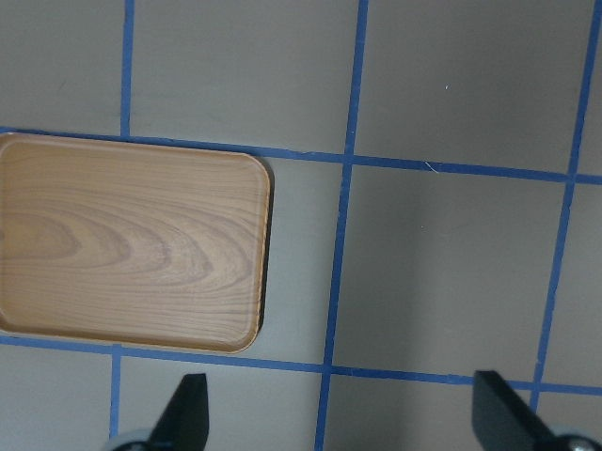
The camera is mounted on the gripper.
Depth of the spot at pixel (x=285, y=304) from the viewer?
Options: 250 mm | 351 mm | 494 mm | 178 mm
494 mm
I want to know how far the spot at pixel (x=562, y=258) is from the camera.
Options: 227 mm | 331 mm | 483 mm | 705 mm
483 mm
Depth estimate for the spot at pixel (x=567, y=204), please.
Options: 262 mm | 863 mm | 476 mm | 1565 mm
476 mm
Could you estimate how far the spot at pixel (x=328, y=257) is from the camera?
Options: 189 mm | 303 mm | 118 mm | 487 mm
487 mm
